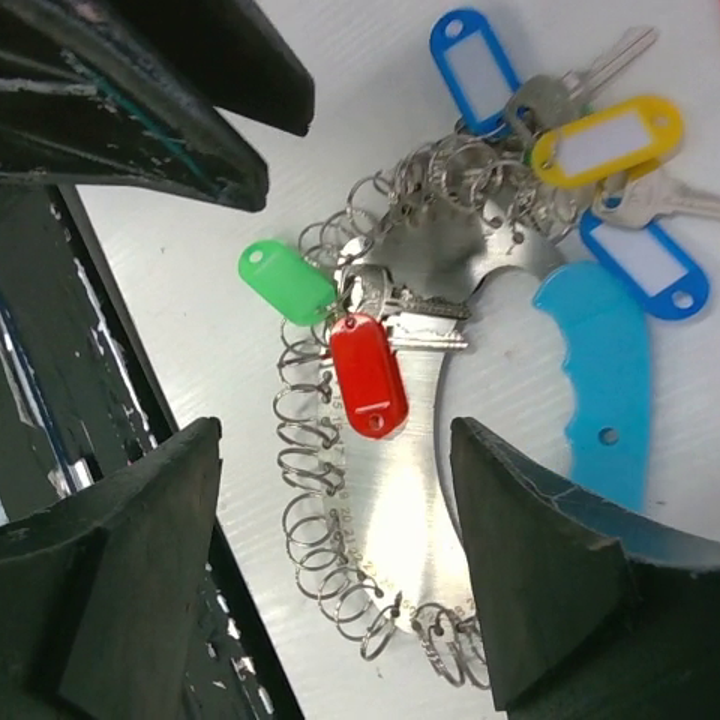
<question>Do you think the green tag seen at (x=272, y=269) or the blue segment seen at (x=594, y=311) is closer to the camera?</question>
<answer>The blue segment.</answer>
